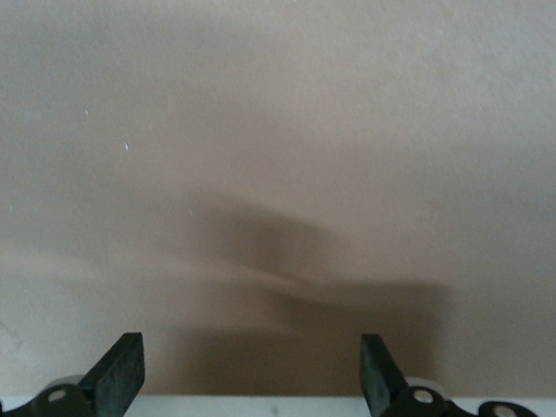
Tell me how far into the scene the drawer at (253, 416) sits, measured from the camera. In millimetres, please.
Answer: The depth is 160 mm.
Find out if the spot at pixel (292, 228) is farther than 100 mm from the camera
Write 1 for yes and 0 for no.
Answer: 1
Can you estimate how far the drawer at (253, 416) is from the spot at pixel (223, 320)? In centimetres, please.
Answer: Close to 8 cm.
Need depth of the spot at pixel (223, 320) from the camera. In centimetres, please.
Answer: I'd say 23 cm.
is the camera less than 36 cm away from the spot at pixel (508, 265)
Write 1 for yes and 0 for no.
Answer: 1
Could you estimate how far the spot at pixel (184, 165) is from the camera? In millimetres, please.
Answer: Close to 194 mm.
